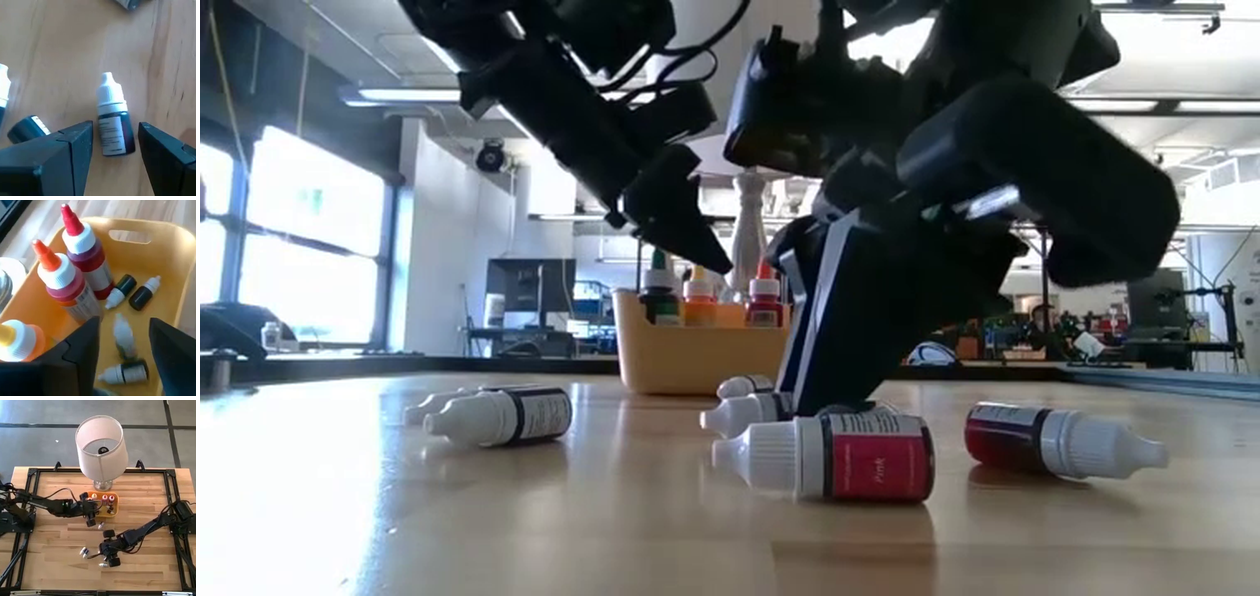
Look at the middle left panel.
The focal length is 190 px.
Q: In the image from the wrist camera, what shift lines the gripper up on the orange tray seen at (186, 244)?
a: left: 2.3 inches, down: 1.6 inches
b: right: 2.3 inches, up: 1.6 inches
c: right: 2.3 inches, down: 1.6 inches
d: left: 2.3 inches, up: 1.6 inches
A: b
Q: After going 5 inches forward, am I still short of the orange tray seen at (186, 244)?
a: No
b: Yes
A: a
